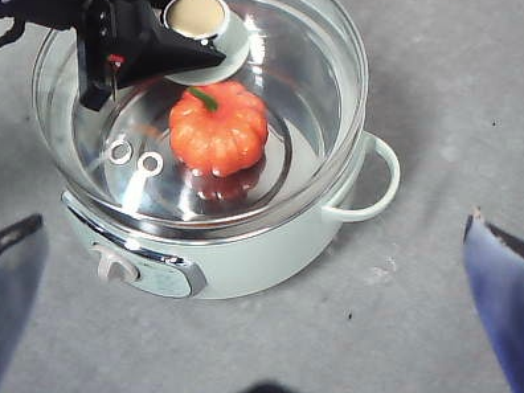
jaw tip to the orange pumpkin distance: 33 centimetres
the pot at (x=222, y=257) horizontal offset from tool tip: 2 centimetres to the left
the pot depth value: 39 centimetres
